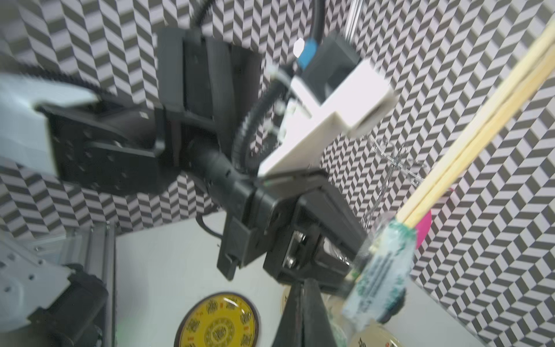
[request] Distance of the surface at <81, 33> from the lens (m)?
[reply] 0.357 metres.
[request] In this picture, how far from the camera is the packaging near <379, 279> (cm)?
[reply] 9.5 centimetres.
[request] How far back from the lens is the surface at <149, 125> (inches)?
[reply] 6.4 inches.
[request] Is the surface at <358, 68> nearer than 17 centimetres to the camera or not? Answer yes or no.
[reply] Yes.
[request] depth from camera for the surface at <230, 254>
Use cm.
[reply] 11.8 centimetres.
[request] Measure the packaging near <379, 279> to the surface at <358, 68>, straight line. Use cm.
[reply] 9.8 centimetres.
